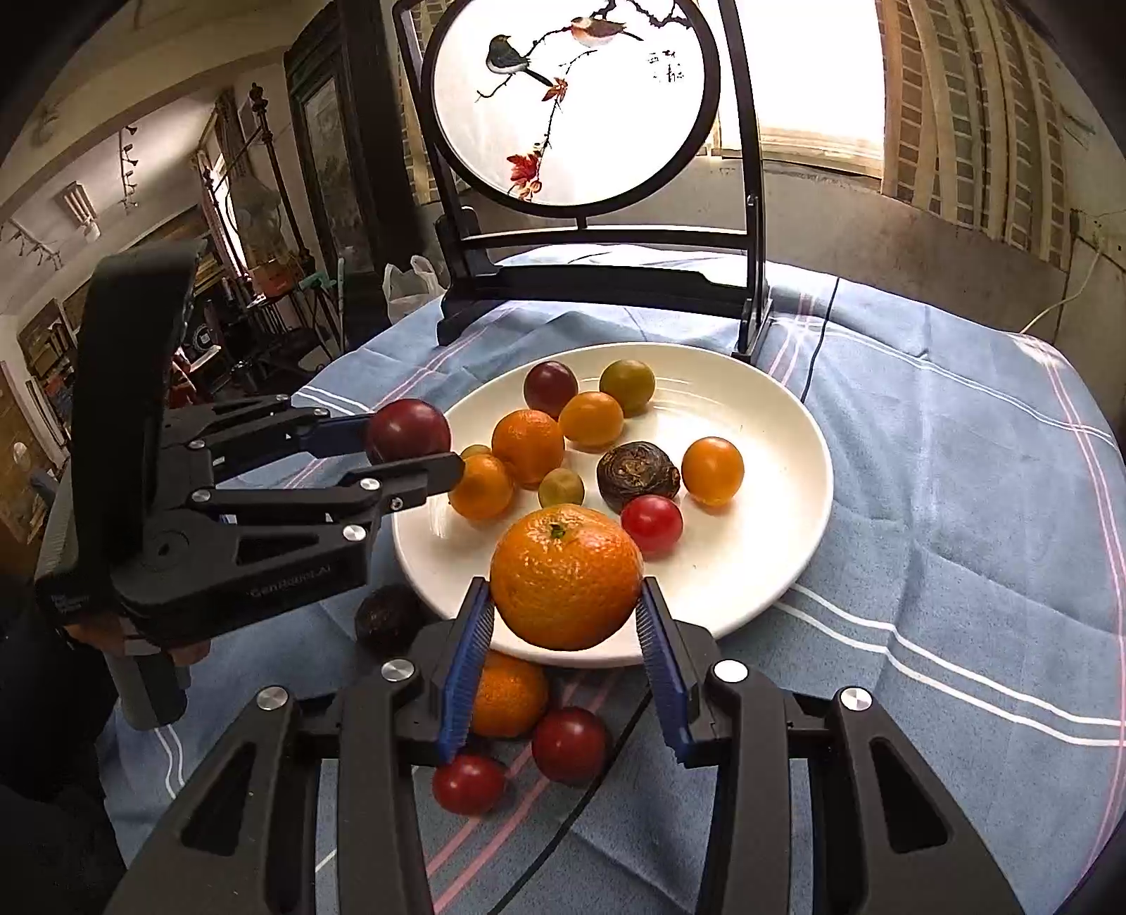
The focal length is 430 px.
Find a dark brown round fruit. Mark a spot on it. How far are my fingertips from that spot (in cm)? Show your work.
Where the fingertips would meet: pixel (569, 598), depth: about 12.9 cm
Dark brown round fruit: pixel (635, 468), depth: about 22.9 cm
Ahead = object depth - fingertip depth = 22.9 - 12.9 = 10.0 cm
Right of the fingertips: about 3.6 cm
Down from the fingertips: about -4.2 cm
Total distance = sqrt(ahead^2 + right^2 + down^2) = sqrt(10.0^2 + 3.6^2 + (-4.2)^2) = 11.4 cm
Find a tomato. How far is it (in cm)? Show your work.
Pixel: (651, 519)
Edges: (635, 498), (673, 546)
Apparent span = sqrt((673 - 635)^2 + (546 - 498)^2) = 61 px
Actual span: about 2.9 cm
Distance from the camera = focal length * actual span / apparent span = 430 * 2.9 / 61 = 20.4 cm
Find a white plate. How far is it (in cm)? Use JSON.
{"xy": [737, 557], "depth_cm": 20.1}
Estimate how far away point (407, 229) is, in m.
1.321
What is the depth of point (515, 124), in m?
0.312
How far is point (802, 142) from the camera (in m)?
0.625
